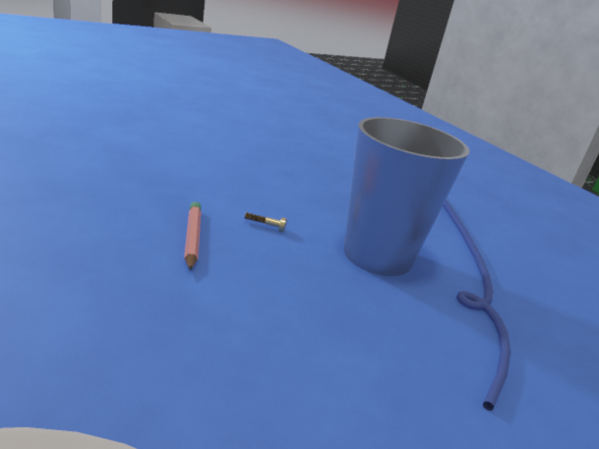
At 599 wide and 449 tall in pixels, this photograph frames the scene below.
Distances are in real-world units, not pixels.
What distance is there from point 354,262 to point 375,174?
77mm

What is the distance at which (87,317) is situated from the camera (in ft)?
0.96

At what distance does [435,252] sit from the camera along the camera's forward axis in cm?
43.6

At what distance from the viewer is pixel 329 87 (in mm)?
884

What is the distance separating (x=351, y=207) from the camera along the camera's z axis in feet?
1.26

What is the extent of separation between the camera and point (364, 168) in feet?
1.17

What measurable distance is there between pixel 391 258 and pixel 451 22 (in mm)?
1382

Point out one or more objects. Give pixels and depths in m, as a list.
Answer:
- pencil [193, 235]: 0.373 m
- cup [397, 191]: 0.347 m
- bolt [268, 221]: 0.416 m

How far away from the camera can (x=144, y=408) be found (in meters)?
0.25

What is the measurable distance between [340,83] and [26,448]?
83.1cm

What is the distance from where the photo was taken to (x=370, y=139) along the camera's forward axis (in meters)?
0.34

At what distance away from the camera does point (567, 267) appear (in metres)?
0.46

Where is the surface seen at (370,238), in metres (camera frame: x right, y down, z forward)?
(0.051, 0.010, 0.375)

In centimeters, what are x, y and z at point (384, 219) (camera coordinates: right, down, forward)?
(5.9, -0.4, 36.2)
